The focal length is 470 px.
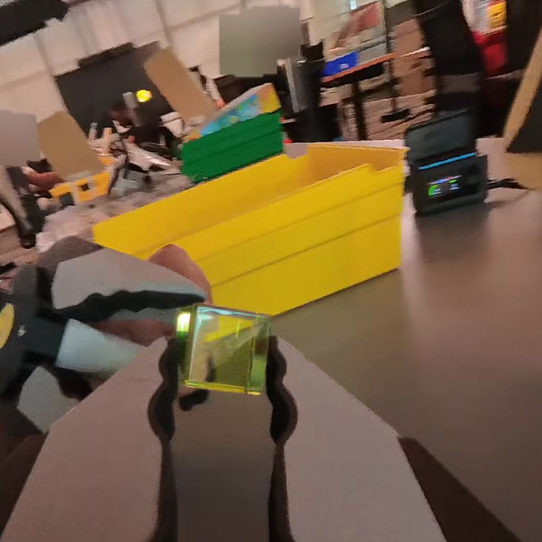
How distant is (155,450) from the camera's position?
84 millimetres

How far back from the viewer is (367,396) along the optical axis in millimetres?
297

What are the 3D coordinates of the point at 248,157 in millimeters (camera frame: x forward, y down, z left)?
(1393, -283, 74)

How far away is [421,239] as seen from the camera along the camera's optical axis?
0.530 metres

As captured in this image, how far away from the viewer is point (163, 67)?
1.674 meters

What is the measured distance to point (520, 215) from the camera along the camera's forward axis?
0.517 m

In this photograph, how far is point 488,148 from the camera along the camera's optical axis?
79.3 centimetres

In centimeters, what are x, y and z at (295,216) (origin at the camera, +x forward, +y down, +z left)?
(41.7, -3.8, -1.7)

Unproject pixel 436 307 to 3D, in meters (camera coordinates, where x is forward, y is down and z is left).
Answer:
(0.385, 0.034, -0.126)

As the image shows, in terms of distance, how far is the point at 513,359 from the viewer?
0.300m

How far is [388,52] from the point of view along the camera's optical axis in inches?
223.89

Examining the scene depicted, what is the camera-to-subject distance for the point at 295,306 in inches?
17.76
